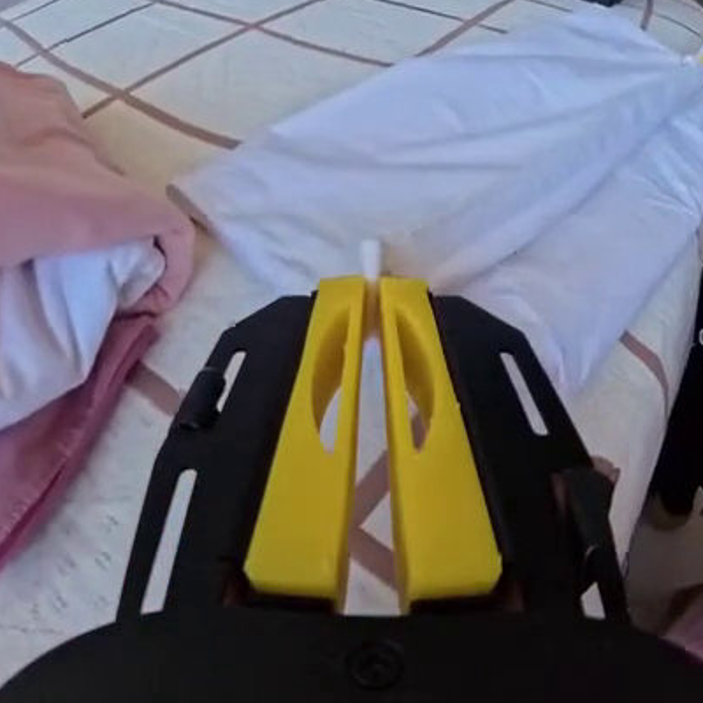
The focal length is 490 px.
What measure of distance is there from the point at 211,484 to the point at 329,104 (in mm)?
317

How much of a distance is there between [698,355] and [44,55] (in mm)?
701

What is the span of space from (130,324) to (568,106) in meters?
0.350

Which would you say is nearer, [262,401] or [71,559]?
[262,401]

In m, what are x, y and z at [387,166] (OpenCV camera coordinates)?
(0.023, -0.118, 0.299)

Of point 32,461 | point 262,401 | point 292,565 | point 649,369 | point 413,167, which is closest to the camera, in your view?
point 292,565

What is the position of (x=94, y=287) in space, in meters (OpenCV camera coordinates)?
(-0.101, -0.023, 0.176)

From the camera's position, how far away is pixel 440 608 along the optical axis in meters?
0.064

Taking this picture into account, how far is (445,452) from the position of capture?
81 millimetres

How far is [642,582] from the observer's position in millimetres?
648

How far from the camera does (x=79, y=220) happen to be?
0.154 metres

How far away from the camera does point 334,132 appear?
30.5cm

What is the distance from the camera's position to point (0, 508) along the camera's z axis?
0.145 m

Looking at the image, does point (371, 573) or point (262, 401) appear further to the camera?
point (371, 573)

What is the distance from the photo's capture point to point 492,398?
8.8 cm

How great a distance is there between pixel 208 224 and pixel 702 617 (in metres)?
0.573

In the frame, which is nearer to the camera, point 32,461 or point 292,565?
point 292,565

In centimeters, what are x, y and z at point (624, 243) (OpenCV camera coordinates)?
(16.9, -6.3, 27.1)

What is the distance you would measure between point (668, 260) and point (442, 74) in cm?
22.7

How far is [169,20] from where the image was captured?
1.425ft

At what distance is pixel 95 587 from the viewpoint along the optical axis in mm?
161

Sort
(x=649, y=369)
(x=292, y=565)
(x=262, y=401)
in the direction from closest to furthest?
1. (x=292, y=565)
2. (x=262, y=401)
3. (x=649, y=369)

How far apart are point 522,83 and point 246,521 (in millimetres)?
402
